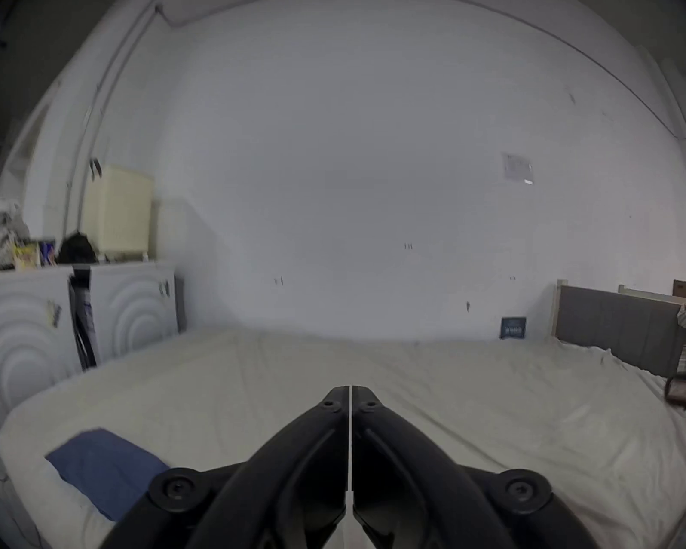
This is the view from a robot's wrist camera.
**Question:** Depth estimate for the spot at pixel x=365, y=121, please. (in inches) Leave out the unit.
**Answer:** 44.9

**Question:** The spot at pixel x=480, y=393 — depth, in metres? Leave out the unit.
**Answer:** 0.587

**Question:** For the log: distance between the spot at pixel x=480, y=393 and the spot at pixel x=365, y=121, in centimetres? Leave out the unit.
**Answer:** 131.7

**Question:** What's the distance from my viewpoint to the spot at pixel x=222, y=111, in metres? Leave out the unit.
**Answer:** 1.190

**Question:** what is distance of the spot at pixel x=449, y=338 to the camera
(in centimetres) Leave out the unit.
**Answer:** 117.1

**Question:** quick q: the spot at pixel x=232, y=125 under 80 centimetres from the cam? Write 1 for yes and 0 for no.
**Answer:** 0

